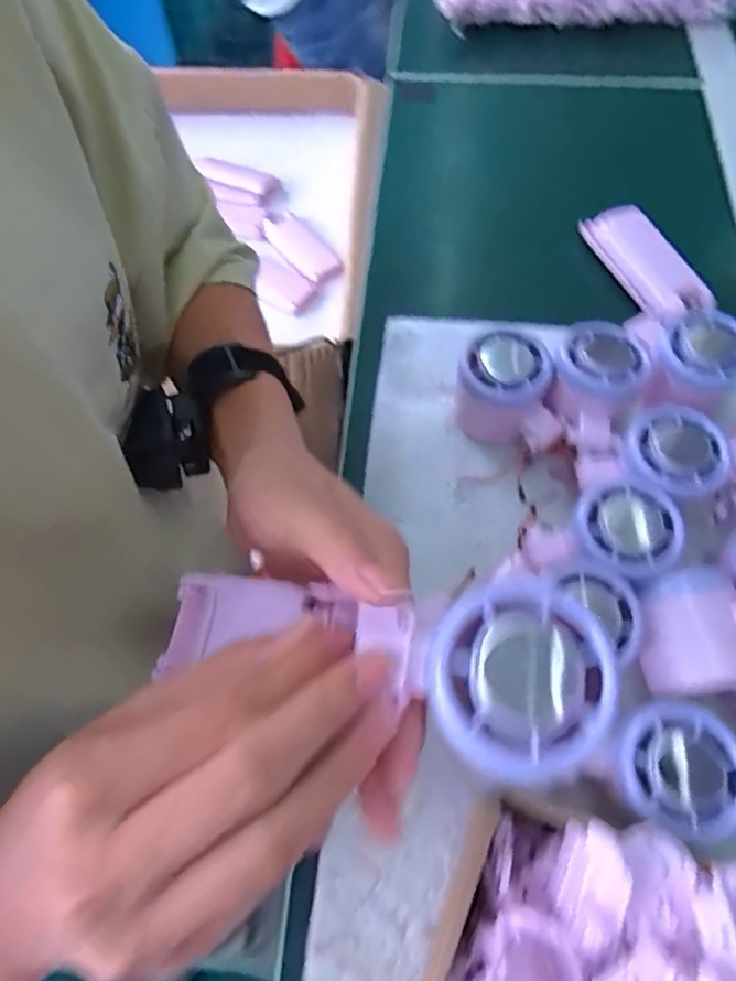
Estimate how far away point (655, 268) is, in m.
0.468
